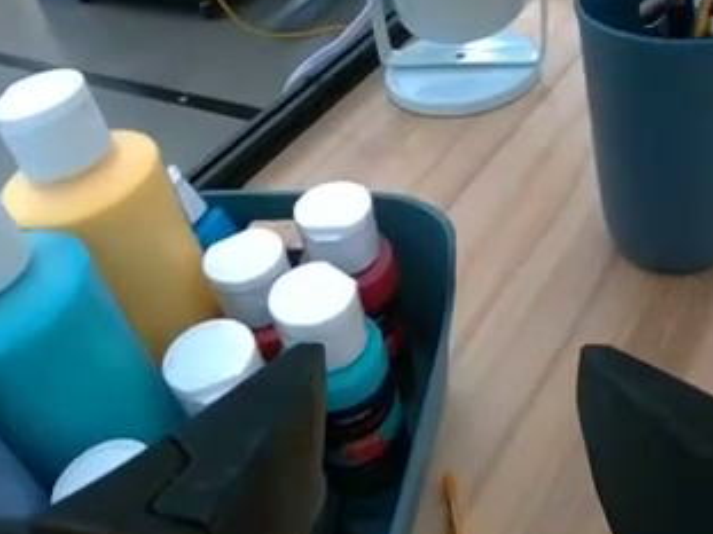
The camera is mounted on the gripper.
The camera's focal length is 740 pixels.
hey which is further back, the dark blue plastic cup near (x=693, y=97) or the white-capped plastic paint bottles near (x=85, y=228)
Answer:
the dark blue plastic cup
